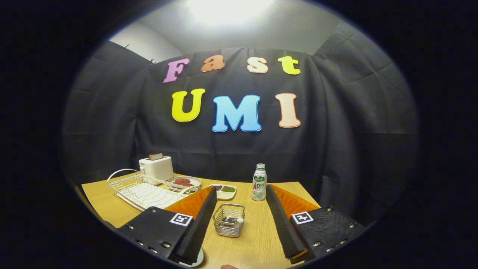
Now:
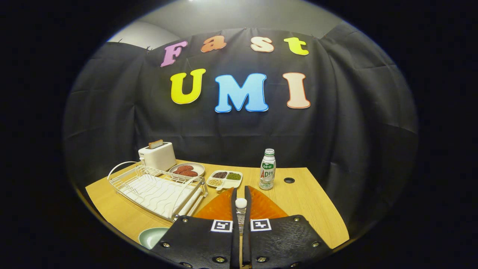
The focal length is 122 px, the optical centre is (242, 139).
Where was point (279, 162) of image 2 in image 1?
[271, 177]
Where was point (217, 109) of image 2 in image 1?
[214, 128]
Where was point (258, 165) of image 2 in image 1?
[251, 179]
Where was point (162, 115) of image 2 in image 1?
[163, 130]
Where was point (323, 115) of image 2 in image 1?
[313, 132]
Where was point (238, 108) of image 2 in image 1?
[233, 128]
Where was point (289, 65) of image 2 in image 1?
[282, 85]
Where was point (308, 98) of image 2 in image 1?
[299, 117]
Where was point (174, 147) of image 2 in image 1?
[173, 161]
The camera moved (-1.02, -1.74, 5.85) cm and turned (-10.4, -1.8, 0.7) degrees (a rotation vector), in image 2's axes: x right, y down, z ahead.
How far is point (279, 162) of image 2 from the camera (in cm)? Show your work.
Match in image 1: (271, 177)
Lens distortion: too large to triangulate
Depth by eye: about 80.7 cm
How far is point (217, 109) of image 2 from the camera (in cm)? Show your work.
Match in image 1: (214, 128)
Lens distortion: too large to triangulate
Depth by eye: about 78.0 cm
